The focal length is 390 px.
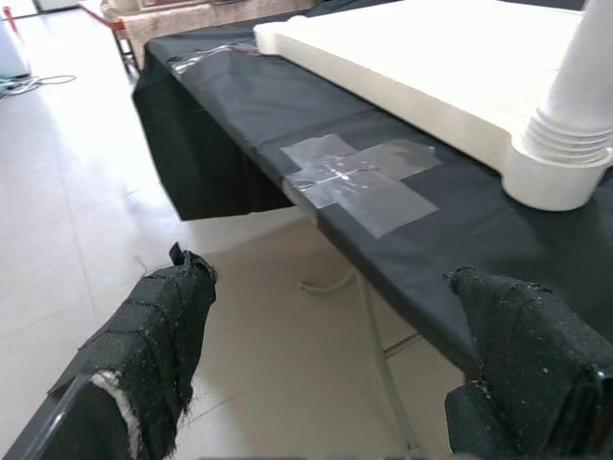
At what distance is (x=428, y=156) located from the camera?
0.320 metres

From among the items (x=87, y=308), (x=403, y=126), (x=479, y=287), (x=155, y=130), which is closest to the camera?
(x=479, y=287)

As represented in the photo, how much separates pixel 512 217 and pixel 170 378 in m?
0.239

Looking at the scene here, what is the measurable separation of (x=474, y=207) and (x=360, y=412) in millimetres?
669

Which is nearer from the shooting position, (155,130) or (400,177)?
(400,177)

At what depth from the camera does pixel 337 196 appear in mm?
284

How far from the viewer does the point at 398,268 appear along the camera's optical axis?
0.735 ft

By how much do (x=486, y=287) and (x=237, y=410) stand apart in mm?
849

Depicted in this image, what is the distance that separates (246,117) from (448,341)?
31.1 centimetres

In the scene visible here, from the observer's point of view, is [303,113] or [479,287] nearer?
[479,287]

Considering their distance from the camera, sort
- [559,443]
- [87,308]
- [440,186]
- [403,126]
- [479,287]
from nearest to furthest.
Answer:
[559,443], [479,287], [440,186], [403,126], [87,308]

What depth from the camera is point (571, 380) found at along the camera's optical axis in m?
0.061

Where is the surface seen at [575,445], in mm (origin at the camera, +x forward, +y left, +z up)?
(63, -43, -35)

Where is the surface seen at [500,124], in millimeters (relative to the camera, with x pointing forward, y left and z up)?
(283, -139, 76)

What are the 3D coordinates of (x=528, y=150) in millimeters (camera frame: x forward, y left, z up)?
(246, -139, 49)

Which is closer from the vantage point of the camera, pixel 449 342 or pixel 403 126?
pixel 449 342

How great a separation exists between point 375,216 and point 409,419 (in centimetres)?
67.0

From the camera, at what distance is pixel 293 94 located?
0.452m

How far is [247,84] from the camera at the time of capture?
486mm

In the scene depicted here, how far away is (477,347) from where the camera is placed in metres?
0.092

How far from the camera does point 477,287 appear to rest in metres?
0.096

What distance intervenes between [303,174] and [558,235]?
18.0cm

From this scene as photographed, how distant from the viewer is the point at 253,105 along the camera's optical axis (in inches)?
17.03
